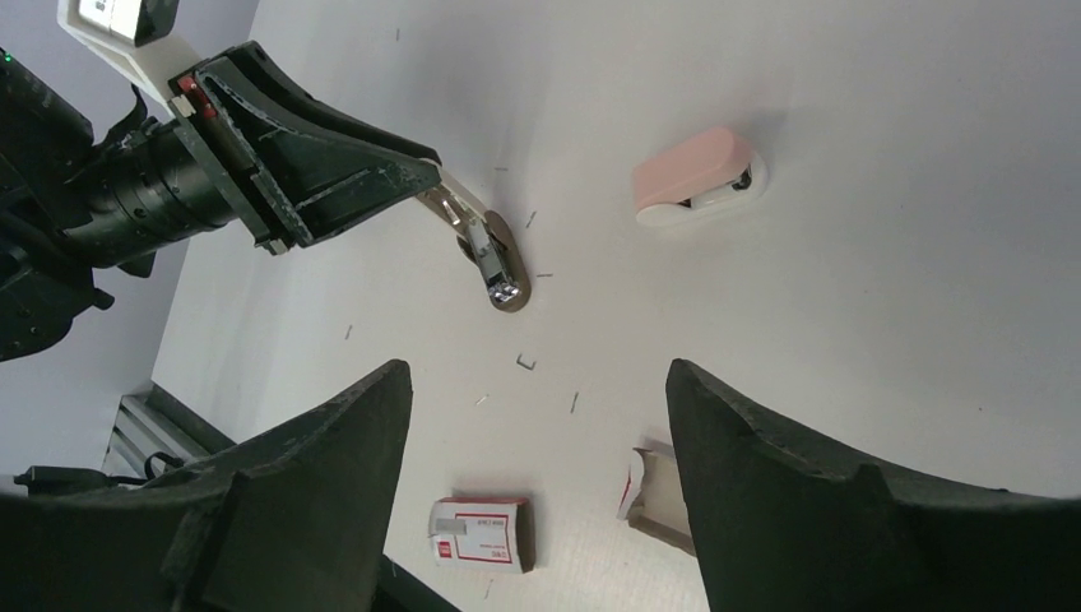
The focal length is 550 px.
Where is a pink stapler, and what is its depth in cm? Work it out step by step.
Pixel: (704, 177)
Edges: (635, 205), (754, 154)
Apparent span = sqrt((754 - 635)^2 + (205 - 154)^2) = 129 px
True span ≈ 6.1 cm
Distance = focal length * true span / apparent span = 550 * 6.1 / 129 = 26.0 cm
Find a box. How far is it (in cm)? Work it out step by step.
Pixel: (478, 525)
Edges: (481, 497), (481, 569)
Apparent span = 569 - 497 = 72 px
True span ≈ 3.9 cm
Distance = focal length * true span / apparent span = 550 * 3.9 / 72 = 29.8 cm
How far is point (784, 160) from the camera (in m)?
0.266
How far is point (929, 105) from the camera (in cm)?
23.3
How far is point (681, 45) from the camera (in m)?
0.314
